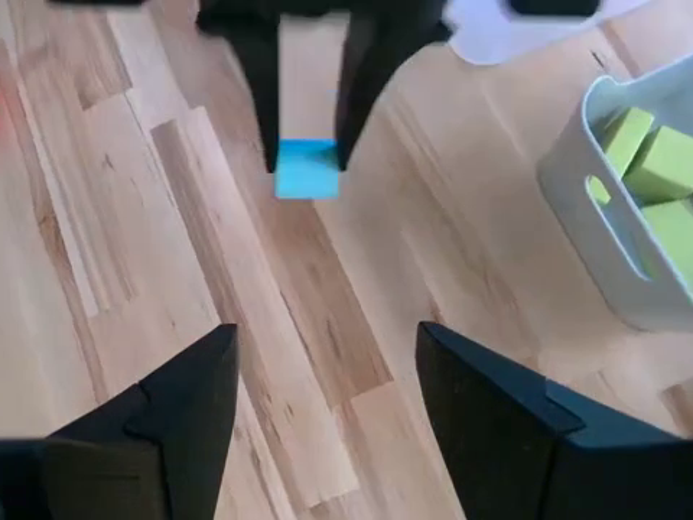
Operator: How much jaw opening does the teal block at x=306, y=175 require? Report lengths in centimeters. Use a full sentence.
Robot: The breadth of the teal block at x=306, y=175 is about 2.9 cm.
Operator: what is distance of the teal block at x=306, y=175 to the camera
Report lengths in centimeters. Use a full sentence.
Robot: The depth of the teal block at x=306, y=175 is 22.0 cm.
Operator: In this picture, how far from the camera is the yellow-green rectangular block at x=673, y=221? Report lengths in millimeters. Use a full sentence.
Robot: Relative to the camera, the yellow-green rectangular block at x=673, y=221 sits at a depth of 267 mm.
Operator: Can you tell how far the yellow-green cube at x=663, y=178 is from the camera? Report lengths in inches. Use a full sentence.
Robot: In camera coordinates, the yellow-green cube at x=663, y=178 has a depth of 10.2 in.
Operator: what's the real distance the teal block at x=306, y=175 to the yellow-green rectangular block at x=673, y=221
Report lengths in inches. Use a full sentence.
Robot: The distance from the teal block at x=306, y=175 to the yellow-green rectangular block at x=673, y=221 is 8.6 in.
